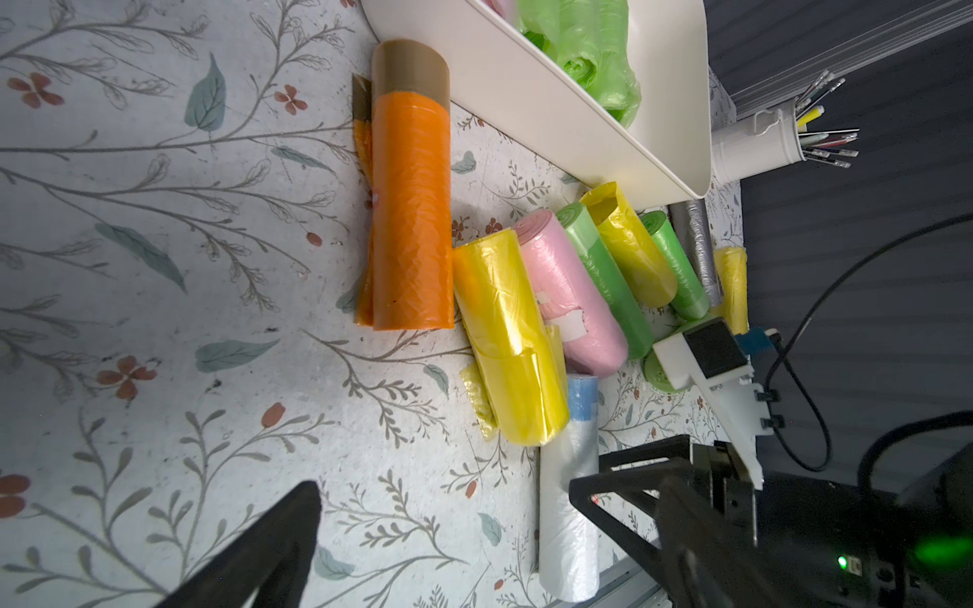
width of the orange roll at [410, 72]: 4.1 centimetres
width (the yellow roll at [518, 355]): 4.9 centimetres
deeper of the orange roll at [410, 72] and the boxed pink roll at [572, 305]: the boxed pink roll
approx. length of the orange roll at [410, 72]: 14.3 centimetres
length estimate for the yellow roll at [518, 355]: 12.3 centimetres
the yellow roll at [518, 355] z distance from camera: 20.6 centimetres
